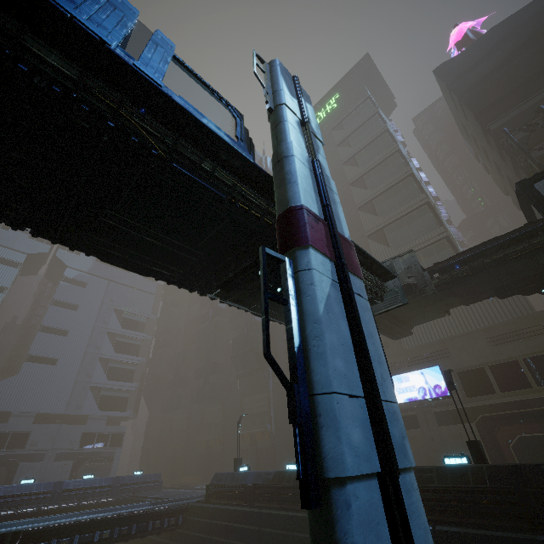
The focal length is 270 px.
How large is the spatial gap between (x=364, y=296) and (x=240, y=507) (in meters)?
24.0

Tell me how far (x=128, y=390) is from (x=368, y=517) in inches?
2826

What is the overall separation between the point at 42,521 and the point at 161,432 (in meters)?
46.6

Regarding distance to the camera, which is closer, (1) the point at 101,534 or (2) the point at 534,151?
(1) the point at 101,534

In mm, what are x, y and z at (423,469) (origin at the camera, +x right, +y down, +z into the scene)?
(8062, 10501, 14453)

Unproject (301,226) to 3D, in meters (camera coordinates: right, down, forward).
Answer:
(0.57, -0.88, 5.29)

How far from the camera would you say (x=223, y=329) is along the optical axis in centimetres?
5612

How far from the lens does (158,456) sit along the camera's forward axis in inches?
2323

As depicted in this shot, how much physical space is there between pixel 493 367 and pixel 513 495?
16458 millimetres

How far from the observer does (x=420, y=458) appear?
2609cm

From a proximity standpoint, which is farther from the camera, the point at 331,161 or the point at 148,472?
the point at 148,472

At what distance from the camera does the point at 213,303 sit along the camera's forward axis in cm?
6031

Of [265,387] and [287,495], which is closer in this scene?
[287,495]

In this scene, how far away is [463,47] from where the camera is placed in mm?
36625

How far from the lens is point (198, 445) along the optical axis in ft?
162

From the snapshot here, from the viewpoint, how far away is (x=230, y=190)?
6762 millimetres

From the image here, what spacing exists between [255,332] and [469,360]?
1152 inches

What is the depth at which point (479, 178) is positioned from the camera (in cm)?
7388

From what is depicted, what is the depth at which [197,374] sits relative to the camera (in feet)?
177

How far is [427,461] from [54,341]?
2618 inches

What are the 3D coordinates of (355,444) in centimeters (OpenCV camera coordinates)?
(106, 218, 343)

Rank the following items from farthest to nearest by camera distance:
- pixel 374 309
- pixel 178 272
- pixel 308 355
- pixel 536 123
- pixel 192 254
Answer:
pixel 536 123 > pixel 374 309 > pixel 178 272 > pixel 192 254 > pixel 308 355

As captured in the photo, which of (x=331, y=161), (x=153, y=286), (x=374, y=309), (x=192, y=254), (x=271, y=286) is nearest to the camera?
(x=271, y=286)
